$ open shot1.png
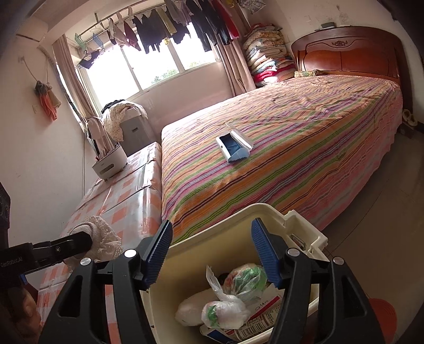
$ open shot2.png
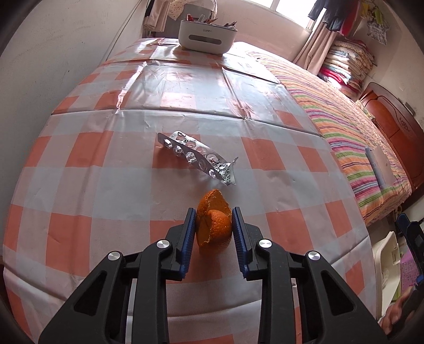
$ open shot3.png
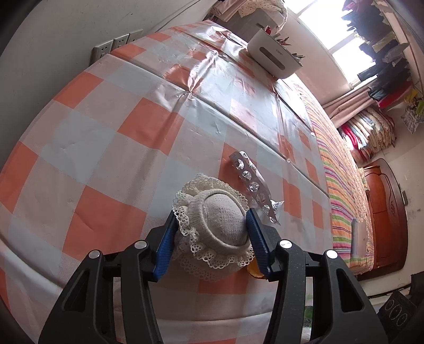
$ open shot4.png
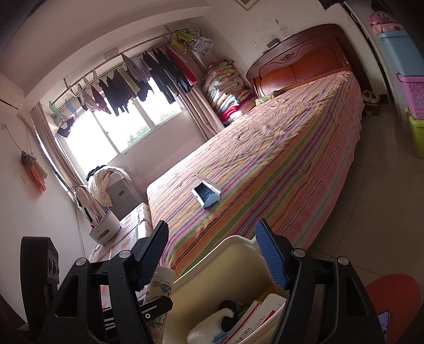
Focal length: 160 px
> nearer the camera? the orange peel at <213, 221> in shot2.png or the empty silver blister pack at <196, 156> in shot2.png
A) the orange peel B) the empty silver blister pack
A)
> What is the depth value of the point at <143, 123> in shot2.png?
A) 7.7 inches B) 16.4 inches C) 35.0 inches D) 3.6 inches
A)
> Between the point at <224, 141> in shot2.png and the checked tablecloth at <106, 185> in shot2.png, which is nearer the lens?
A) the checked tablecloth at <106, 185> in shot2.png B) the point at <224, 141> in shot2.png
A)
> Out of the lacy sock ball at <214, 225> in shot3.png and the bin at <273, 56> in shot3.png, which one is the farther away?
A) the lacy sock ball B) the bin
B)
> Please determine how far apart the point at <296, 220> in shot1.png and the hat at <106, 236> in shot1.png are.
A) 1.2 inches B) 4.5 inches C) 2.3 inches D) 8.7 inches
D)
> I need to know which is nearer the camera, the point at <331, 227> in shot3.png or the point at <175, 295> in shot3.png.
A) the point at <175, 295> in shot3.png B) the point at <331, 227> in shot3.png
A)
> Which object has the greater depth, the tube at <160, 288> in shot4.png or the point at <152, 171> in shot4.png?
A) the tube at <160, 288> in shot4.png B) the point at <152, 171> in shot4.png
B)
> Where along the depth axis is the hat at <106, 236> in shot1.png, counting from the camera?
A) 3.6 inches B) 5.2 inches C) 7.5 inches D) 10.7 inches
B)
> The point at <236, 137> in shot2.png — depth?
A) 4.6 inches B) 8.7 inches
B)
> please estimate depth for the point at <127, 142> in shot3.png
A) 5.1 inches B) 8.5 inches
A)
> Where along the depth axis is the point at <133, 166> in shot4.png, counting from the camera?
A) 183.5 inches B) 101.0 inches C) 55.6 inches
B)
